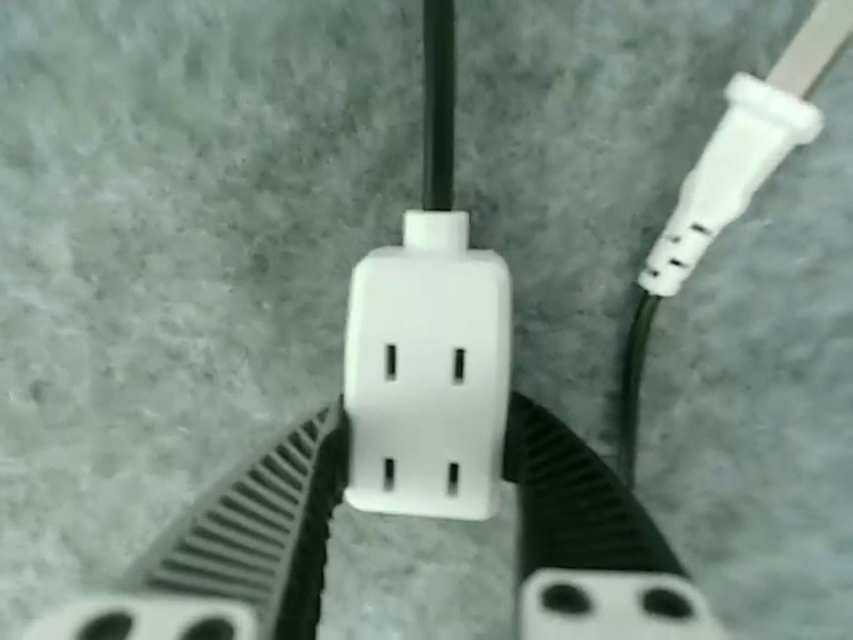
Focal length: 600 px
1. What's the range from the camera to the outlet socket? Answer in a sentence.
I'd say 0.109 m.
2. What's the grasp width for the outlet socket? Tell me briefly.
Looks like 0.030 m.
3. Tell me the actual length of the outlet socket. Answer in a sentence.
It measures roughly 0.057 m.
